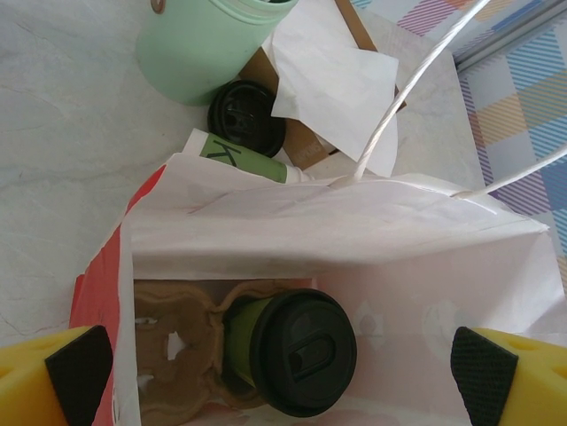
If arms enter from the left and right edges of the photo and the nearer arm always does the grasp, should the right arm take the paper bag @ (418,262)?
Yes.

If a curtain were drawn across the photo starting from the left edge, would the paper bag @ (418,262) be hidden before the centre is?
No.

